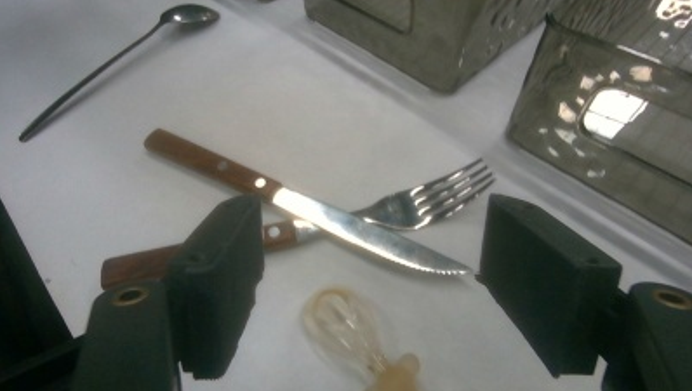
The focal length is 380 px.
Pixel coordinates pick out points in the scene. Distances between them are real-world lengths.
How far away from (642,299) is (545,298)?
17mm

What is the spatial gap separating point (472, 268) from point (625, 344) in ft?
0.406

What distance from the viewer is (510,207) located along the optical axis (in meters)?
0.091

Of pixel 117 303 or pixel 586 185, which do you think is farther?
pixel 586 185

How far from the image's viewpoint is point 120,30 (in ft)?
1.046

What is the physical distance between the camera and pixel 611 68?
6.26 inches

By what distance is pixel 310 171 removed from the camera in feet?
0.735

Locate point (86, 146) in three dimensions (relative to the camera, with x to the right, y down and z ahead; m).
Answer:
(-0.172, -0.032, 0.245)

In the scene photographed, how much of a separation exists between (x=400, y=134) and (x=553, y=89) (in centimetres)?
8.6

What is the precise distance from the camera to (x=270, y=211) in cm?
20.9

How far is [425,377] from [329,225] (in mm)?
83

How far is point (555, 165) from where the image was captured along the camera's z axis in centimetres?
21.3

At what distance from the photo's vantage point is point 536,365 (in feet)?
0.527

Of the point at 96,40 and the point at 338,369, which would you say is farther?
the point at 96,40

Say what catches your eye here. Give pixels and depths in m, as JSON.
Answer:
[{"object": "long metal spoon", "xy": [101, 66], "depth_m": 0.281}, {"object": "wooden-handled fork", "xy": [421, 197], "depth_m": 0.208}, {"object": "wooden-handled knife", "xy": [319, 207], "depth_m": 0.202}]

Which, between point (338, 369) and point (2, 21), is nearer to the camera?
point (338, 369)

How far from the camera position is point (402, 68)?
0.262m

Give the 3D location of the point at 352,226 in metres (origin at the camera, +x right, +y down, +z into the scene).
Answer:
(0.003, 0.016, 0.196)
